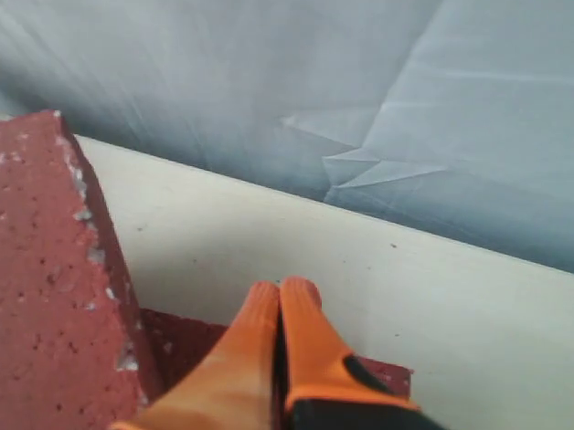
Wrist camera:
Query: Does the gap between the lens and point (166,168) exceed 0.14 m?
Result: yes
